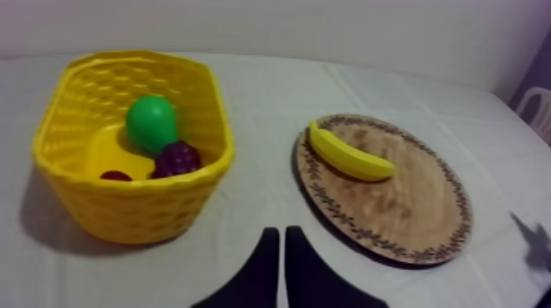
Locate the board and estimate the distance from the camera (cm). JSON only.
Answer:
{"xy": [410, 205], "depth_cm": 39.6}

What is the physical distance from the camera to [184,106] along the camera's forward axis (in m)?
0.389

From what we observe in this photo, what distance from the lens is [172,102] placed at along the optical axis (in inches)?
15.66

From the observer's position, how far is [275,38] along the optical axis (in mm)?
651

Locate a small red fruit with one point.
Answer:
(116, 175)

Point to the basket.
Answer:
(130, 205)

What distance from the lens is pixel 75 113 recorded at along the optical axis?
33.5 cm

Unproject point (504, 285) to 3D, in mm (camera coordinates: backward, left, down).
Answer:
(-316, -306, 172)

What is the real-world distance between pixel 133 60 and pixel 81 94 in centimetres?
8.0

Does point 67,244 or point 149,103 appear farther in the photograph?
point 149,103

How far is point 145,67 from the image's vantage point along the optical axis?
376 millimetres

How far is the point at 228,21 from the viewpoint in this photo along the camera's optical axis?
59.6cm

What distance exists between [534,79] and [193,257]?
127.7 centimetres

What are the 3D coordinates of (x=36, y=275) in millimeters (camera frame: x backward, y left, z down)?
(-220, 225, 112)

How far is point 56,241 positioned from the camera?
0.254 meters

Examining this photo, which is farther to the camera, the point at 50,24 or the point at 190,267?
the point at 50,24

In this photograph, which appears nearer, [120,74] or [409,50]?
[120,74]

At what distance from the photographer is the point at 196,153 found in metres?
0.344

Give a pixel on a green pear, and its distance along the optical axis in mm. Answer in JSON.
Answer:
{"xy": [152, 123], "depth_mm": 350}

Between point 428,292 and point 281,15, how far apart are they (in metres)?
0.572

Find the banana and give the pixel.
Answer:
[348, 153]

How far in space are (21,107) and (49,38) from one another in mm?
191
